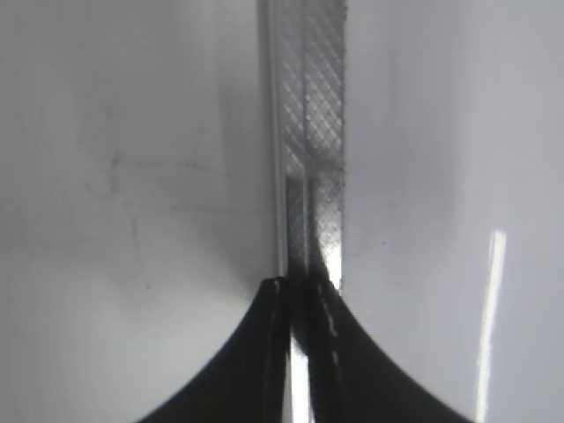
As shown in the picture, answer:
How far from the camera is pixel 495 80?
4.49 inches

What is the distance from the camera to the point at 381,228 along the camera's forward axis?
0.400ft

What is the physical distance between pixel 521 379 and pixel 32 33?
174 mm

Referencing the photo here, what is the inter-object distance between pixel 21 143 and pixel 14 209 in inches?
0.67

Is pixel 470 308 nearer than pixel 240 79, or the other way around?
pixel 240 79

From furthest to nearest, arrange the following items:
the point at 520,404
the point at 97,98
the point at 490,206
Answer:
1. the point at 520,404
2. the point at 490,206
3. the point at 97,98

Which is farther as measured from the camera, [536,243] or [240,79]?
[536,243]

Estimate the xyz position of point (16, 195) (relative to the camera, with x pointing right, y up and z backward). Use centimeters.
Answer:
(-6.6, 0.0, -10.8)

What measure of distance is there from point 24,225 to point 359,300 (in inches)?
3.64

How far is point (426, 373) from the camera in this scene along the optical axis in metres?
0.139

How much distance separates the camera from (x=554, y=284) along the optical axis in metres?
0.136

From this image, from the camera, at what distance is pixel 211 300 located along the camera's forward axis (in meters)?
0.125

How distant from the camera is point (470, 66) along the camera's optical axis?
112 millimetres

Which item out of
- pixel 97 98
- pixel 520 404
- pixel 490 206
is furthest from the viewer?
pixel 520 404

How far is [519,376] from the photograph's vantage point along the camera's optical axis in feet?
0.476

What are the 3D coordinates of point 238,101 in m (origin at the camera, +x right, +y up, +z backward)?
(-0.011, 0.024, -0.108)

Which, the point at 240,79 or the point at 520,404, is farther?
the point at 520,404

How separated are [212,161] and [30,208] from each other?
47 millimetres

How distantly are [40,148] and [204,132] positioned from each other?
40 mm

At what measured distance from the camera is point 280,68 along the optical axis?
0.103 m

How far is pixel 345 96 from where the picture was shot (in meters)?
0.108

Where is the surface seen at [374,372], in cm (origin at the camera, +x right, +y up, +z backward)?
(1.6, -3.0, -7.5)

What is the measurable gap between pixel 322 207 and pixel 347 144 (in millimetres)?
18
